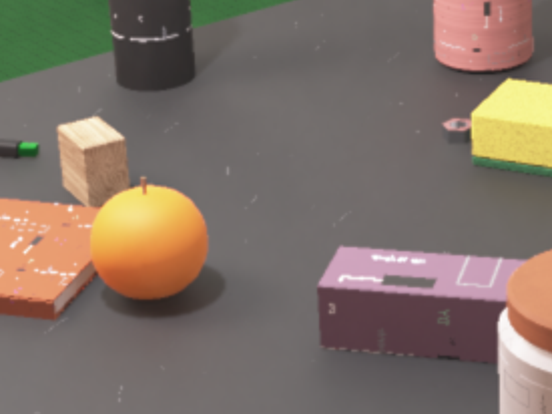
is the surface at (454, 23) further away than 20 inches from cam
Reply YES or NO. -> YES
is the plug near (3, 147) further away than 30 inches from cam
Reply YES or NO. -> YES
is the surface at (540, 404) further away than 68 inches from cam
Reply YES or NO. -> NO
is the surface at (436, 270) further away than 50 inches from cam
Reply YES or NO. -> NO
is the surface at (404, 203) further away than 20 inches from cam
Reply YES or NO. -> YES
